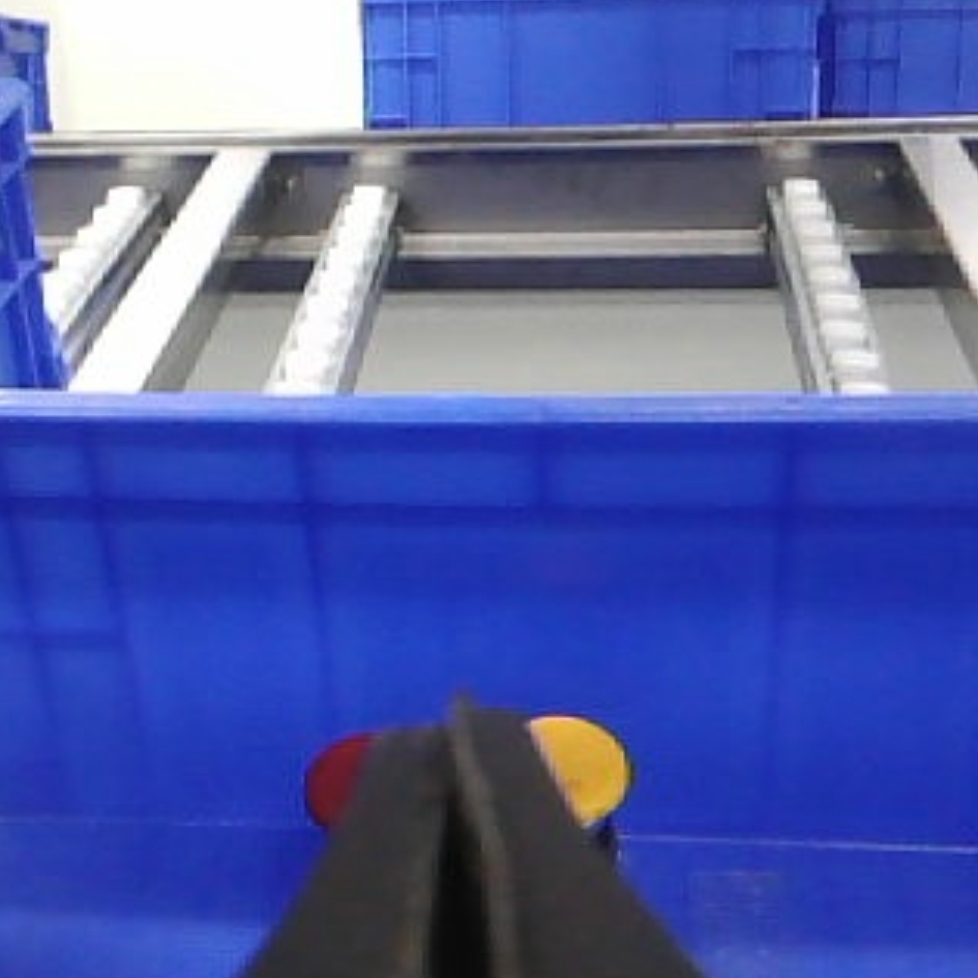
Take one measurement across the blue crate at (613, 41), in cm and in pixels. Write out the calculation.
True size: about 43.1 cm
Opposite edges: (363, 51), (816, 36)
Apparent size = sqrt((816 - 363)^2 + (51 - 36)^2) = 453 px
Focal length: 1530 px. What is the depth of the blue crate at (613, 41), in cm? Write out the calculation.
Depth = focal length * true size / apparent size = 1530 * 43.1 / 453 = 145.6 cm
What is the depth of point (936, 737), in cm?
47.1
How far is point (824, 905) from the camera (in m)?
0.48
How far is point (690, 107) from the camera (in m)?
1.48
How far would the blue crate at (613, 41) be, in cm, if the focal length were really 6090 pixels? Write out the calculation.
Depth = focal length * true size / apparent size = 6090 * 43.1 / 453 = 579.4 cm
